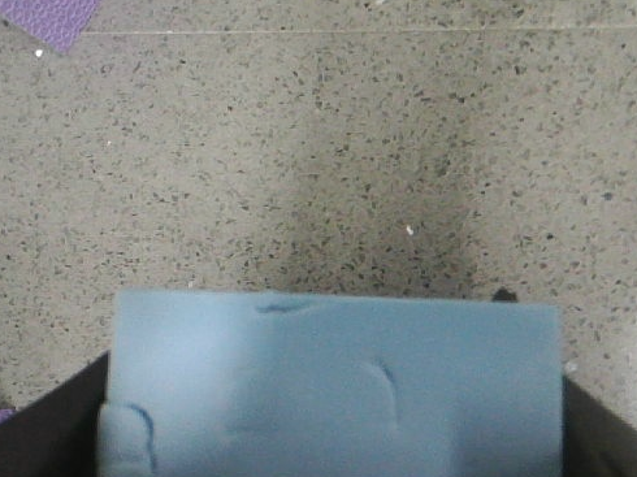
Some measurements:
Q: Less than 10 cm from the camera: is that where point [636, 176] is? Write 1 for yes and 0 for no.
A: 0
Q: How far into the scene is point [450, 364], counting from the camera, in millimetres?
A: approx. 81 mm
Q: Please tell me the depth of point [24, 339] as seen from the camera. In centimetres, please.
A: approx. 28.5 cm
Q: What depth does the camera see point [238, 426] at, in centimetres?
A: approx. 8.1 cm
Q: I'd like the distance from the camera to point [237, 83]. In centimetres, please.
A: approx. 27.4 cm
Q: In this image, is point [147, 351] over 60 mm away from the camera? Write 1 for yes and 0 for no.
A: 1
